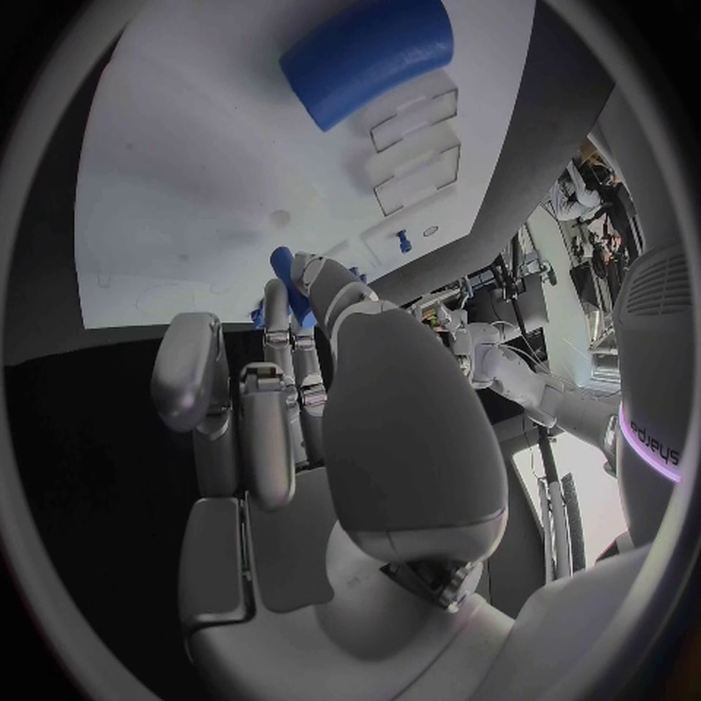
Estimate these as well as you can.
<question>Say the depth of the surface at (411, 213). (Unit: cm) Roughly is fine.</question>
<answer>18 centimeters</answer>
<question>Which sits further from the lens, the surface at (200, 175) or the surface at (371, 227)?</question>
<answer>the surface at (371, 227)</answer>
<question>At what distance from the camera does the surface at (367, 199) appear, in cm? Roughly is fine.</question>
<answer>15 centimeters</answer>
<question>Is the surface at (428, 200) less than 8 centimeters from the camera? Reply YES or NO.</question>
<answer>NO</answer>
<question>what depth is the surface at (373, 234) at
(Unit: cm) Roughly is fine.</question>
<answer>20 centimeters</answer>
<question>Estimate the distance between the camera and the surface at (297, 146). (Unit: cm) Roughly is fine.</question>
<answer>9 centimeters</answer>
